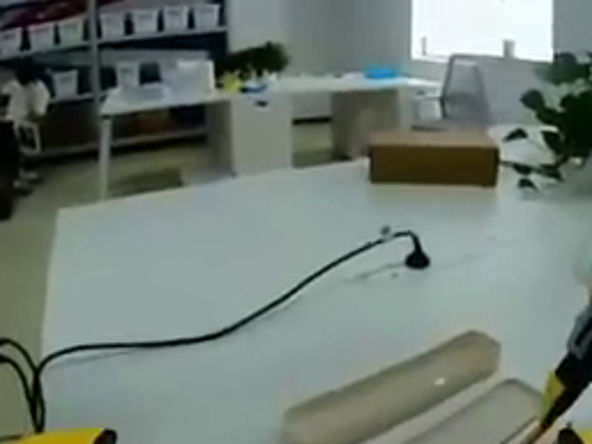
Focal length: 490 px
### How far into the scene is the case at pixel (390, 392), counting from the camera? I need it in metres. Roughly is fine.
The distance between the lens and the case at pixel (390, 392) is 0.44 m.

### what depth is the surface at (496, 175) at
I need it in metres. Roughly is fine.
From the lens, the surface at (496, 175) is about 1.05 m away.

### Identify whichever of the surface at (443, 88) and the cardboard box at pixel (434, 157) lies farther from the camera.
Looking at the surface at (443, 88) and the cardboard box at pixel (434, 157), the one further back is the surface at (443, 88).

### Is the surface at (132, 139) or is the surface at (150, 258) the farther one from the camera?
Between the surface at (132, 139) and the surface at (150, 258), the one lying at greater depth is the surface at (132, 139).

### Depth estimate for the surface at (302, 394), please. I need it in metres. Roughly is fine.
From the lens, the surface at (302, 394) is about 0.47 m away.

